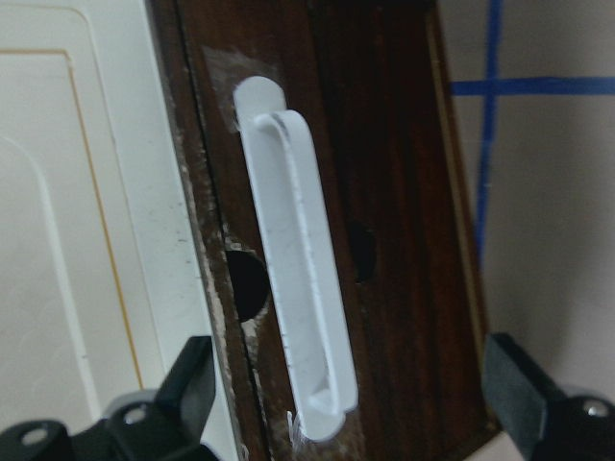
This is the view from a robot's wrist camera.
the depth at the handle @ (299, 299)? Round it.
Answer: 25 centimetres.
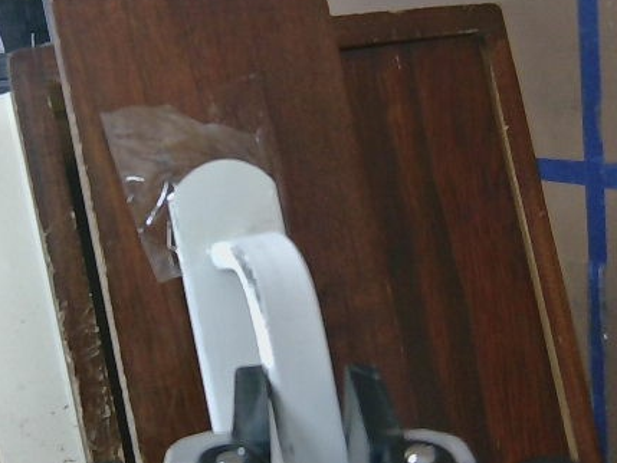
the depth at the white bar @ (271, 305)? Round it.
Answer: 15 centimetres.
